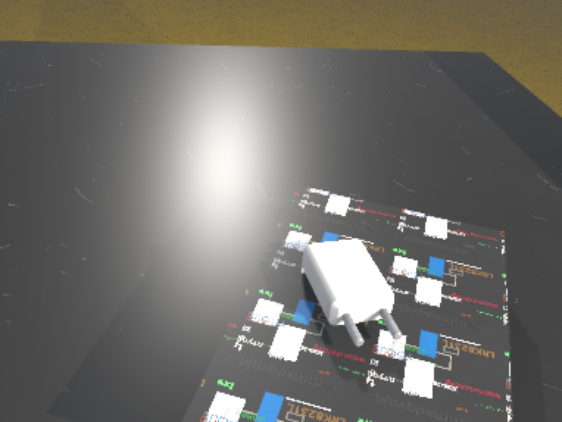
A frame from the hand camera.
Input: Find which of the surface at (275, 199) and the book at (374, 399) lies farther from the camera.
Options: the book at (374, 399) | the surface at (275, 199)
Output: the surface at (275, 199)
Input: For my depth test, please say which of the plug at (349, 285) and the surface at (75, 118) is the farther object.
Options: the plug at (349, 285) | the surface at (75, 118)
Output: the surface at (75, 118)
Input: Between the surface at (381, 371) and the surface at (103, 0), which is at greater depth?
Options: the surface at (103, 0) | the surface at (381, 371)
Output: the surface at (103, 0)
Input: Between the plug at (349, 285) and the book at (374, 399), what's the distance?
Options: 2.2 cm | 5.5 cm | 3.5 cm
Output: 5.5 cm
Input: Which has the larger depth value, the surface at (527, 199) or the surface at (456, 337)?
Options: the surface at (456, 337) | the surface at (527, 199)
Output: the surface at (527, 199)
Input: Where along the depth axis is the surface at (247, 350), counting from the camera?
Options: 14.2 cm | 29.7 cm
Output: 29.7 cm
